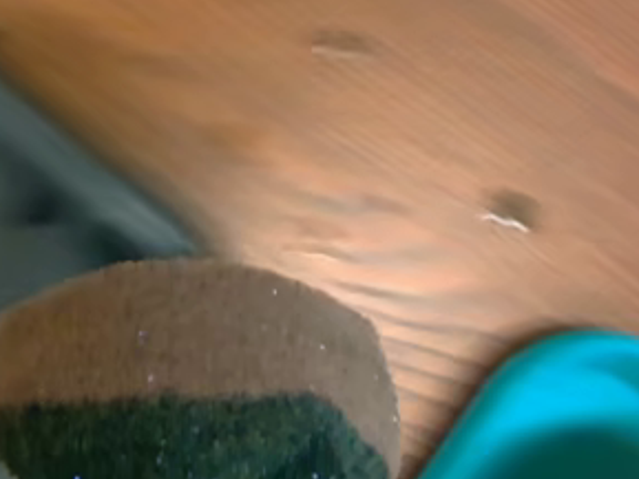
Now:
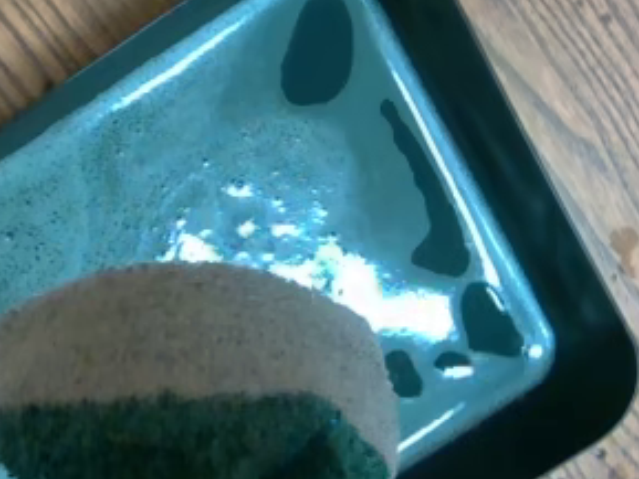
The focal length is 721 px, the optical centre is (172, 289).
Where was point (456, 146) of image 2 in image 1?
[26, 101]
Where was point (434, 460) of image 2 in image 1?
hidden
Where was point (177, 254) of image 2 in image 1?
out of view
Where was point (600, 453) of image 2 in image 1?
hidden
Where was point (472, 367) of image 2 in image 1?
hidden
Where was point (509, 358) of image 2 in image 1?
hidden
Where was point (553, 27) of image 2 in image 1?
out of view
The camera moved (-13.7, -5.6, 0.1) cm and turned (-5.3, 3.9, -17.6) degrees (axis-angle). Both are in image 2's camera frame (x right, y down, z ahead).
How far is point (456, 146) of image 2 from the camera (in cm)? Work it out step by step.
Same point in image 1: (26, 101)
Lens distortion: small
Without the rotation = (26, 101) rotated by (5.3, -3.9, 17.6) degrees = (47, -20)
Parallax in x = 47 - 456 = -409 px
Pixels from centre = 47 - 172 = -125 px
Depth = (focal length * move right - pixels from centre * move ahead) / parallax = (721 * (-13.7) - (-125) * 0.1) / (-409) = (-9877.7 - (-12.5)) / (-409) = -9865.2 / (-409) = 24.1 cm
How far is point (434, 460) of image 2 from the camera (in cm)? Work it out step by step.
Same point in image 1: hidden, so can't triangulate
Depth by eye ~ 26.0 cm
